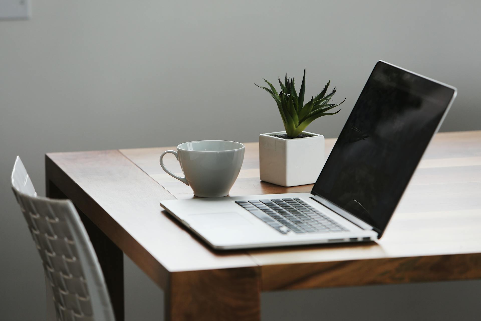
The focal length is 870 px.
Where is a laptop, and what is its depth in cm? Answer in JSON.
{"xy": [341, 178], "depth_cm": 124.2}
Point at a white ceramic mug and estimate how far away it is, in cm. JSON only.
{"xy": [208, 165], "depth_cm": 127.6}
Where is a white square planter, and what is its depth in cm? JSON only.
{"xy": [290, 159], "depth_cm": 136.1}
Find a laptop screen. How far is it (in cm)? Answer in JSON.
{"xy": [383, 144], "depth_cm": 118.3}
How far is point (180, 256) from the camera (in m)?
1.030
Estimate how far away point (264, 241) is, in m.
1.047
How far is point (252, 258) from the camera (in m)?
1.023
